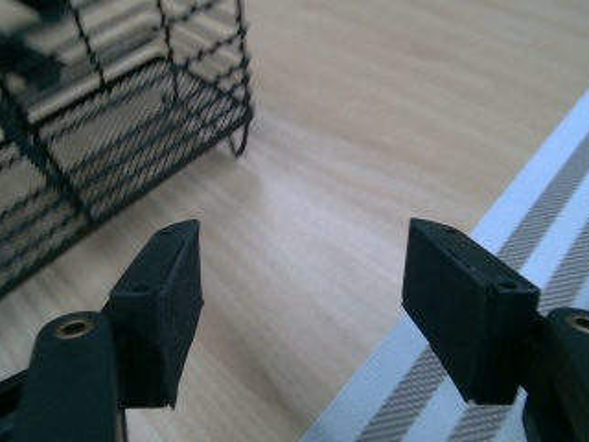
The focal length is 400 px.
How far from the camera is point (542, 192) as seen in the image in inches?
8.28

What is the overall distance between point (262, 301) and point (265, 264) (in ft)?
0.060

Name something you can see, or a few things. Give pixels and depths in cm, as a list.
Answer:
- grey-and-white striped placemat [580,174]: 21.8 cm

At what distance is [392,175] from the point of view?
21.7 centimetres

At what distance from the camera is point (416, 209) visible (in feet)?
0.671

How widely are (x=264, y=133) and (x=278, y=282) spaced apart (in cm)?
9.9

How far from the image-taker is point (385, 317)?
0.559ft

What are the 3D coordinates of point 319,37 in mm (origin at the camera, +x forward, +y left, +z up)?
(299, -18, 136)

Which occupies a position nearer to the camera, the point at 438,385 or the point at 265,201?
the point at 438,385

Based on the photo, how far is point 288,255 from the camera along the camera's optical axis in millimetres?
188

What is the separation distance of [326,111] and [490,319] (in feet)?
0.651

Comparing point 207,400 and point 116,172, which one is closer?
point 207,400

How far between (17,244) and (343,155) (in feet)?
0.575

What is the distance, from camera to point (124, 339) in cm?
6.6

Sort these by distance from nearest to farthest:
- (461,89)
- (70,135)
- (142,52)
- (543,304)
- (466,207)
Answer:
(543,304), (466,207), (70,135), (461,89), (142,52)

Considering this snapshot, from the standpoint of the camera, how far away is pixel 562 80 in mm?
267

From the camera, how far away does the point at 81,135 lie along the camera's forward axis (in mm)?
236

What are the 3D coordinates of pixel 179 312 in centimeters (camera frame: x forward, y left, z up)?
(7.8, 2.3, -1.8)
